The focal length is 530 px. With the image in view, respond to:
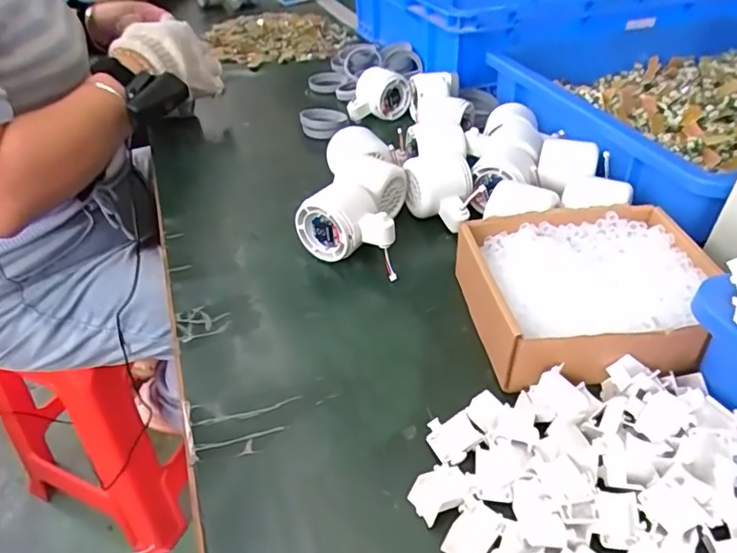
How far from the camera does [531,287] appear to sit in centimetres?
38.2

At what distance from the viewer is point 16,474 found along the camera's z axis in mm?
1129

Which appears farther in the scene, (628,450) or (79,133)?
(79,133)

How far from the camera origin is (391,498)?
0.983 feet

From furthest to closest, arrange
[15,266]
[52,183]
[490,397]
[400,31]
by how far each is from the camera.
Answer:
[400,31] > [15,266] > [52,183] > [490,397]

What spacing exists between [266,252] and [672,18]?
2.391 feet

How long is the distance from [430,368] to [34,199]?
396 millimetres

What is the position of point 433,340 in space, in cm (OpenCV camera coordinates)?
(4.8, 4.8, 39.7)

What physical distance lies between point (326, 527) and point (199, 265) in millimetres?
262

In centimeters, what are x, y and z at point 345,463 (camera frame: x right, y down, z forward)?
(-1.4, 11.1, 31.8)

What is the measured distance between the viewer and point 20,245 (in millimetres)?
626

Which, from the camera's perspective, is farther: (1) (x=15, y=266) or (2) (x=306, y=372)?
(1) (x=15, y=266)

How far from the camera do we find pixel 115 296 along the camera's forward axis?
2.232ft

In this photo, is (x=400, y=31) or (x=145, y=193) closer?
(x=145, y=193)

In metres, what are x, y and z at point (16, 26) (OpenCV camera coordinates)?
(-0.347, -0.246, 0.524)

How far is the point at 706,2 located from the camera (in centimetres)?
80.3

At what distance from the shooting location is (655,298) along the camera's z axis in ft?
1.196

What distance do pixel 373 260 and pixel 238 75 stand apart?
50.6 cm

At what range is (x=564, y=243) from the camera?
0.417 meters

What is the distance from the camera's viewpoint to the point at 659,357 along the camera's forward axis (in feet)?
1.148

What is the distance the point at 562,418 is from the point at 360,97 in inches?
20.07

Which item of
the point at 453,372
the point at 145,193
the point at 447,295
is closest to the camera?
the point at 453,372

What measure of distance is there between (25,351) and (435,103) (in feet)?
1.961
